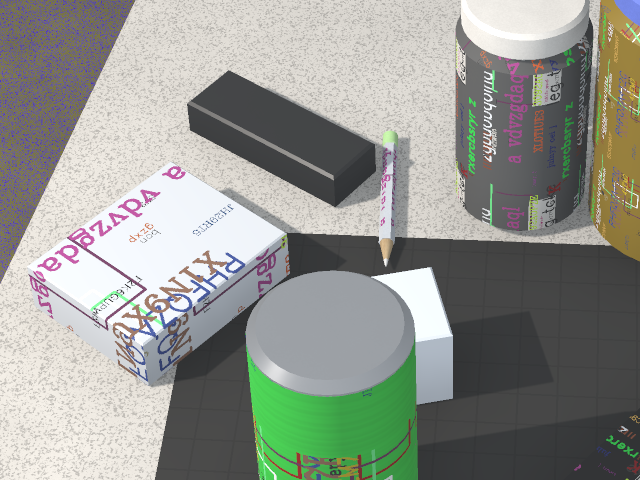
how far apart the box at (159, 271) and the spot at (332, 25)
a) 23 centimeters b) 16 centimeters
a
Which is farther out, the spot at (601, 259) or the spot at (393, 452)?
a) the spot at (393, 452) b) the spot at (601, 259)
b
Based on this photo, what's the distance between the jar at (522, 110) and the block at (282, 138)?
a) 14 centimeters b) 2 centimeters c) 4 centimeters d) 8 centimeters
a
I want to know how far the box at (159, 271) is from the camera.
a) 164 centimeters b) 100 centimeters
b
Taking 200 centimeters as the threshold, is the block at (282, 138) beyond it from the camera?
a) Yes b) No
b
So how far away from us is the spot at (54, 316) in this picture?
a) 51 centimeters b) 102 centimeters
b
Along the camera's viewing axis, how much farther is the spot at (332, 25) than the spot at (479, 1)?
a) 10 centimeters b) 19 centimeters c) 5 centimeters d) 3 centimeters
b
